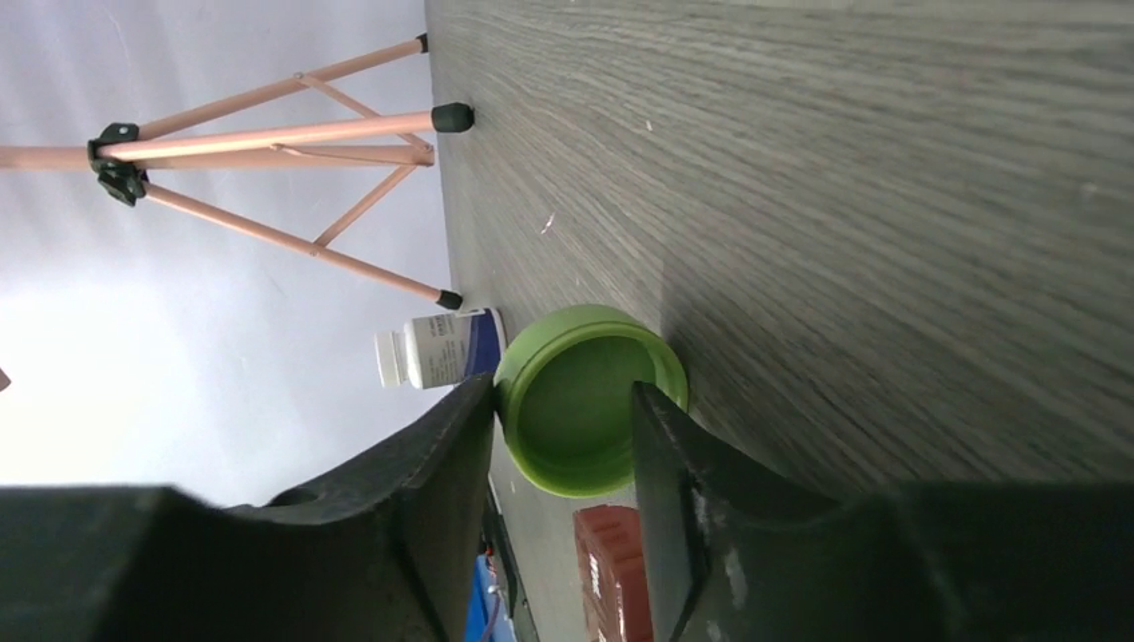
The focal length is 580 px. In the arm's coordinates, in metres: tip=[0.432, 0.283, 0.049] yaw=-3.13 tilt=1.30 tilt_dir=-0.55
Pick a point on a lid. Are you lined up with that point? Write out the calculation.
Lid: pixel (388, 340)
Where the gripper would land, going straight down: (558, 388)
Gap right in the image ~ -0.257 m
Gap up in the image ~ -0.078 m, after correcting for the viewing angle (in raw pixels, the point is above the landing spot)
Image right, in the arm's axes = (cos(yaw), sin(yaw)) = (cos(-3.13), sin(-3.13)) = (-1.000, -0.012)
Image up, in the arm's axes = (-sin(yaw), cos(yaw)) = (0.012, -1.000)
Move = gap right * image right + gap up * image up = -0.257 * (-1.000, -0.012) + (-0.078) * (0.012, -1.000) = (0.256, 0.081) m
Target = tip + move = (0.432, 0.283) + (0.256, 0.081) = (0.688, 0.364) m
Distance to move = sqrt(0.256**2 + 0.081**2) = 0.269 m
Lined up (within 0.02 m)? 0.269 >= 0.02, so no
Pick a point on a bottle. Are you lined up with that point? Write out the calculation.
Bottle: pixel (447, 347)
Where the gripper would land, going straight down: (558, 388)
Gap right in the image ~ -0.244 m
Gap up in the image ~ -0.082 m, after correcting for the viewing angle (in raw pixels, the point is above the landing spot)
Image right, in the arm's axes = (cos(yaw), sin(yaw)) = (cos(-3.13), sin(-3.13)) = (-1.000, -0.012)
Image up, in the arm's axes = (-sin(yaw), cos(yaw)) = (0.012, -1.000)
Move = gap right * image right + gap up * image up = -0.244 * (-1.000, -0.012) + (-0.082) * (0.012, -1.000) = (0.243, 0.085) m
Target = tip + move = (0.432, 0.283) + (0.243, 0.085) = (0.675, 0.368) m
Distance to move = sqrt(0.243**2 + 0.085**2) = 0.257 m
Lined up (within 0.02 m)? 0.257 >= 0.02, so no
